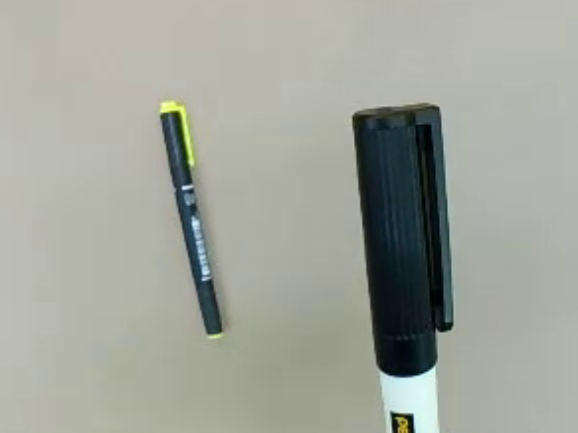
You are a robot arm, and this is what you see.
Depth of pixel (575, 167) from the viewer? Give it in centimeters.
about 36.9cm
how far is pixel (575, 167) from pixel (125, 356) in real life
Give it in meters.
about 0.280m
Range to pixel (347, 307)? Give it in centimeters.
about 39.4cm
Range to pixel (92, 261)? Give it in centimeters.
about 41.1cm
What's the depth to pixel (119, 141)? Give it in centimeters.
about 40.1cm
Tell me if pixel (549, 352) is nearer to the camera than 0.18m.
no
